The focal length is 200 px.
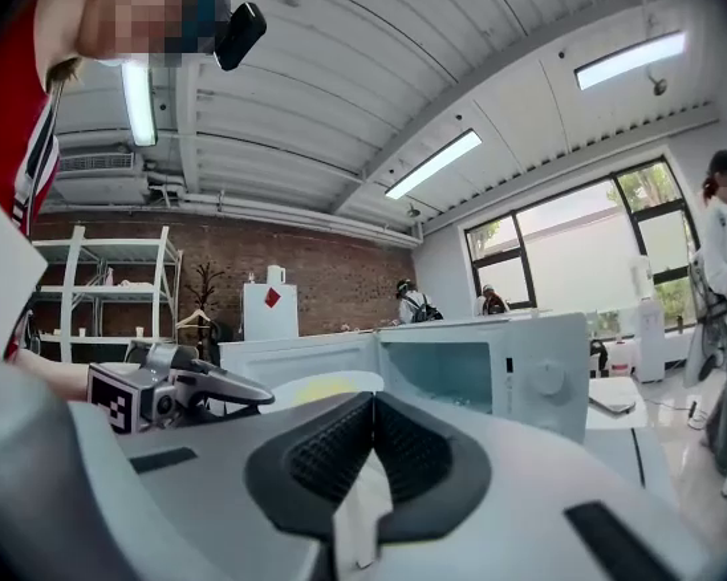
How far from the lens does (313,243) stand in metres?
2.800

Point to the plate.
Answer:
[327, 384]

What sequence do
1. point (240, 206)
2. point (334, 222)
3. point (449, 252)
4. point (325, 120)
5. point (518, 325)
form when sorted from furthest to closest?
point (449, 252)
point (334, 222)
point (240, 206)
point (325, 120)
point (518, 325)

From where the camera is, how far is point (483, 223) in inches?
113.41

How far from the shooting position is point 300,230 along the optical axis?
2.724 m

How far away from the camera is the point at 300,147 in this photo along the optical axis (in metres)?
1.748

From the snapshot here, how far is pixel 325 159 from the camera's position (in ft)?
6.429

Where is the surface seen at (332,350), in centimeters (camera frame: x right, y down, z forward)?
(-6.6, 12.7, 41.1)

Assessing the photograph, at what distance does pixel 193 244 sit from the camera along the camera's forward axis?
1.945 m

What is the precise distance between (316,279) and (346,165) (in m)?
1.492

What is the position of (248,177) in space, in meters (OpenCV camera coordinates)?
(-1.366, -1.341, 2.038)

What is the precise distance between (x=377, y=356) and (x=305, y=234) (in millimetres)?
2629

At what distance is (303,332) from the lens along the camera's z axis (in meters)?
2.476

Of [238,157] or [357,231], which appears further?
[357,231]

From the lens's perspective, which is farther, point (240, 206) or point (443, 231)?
point (443, 231)

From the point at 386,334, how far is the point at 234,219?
105.40 inches

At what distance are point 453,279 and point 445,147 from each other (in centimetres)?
214.0

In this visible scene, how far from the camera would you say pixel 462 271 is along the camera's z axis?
3.004m
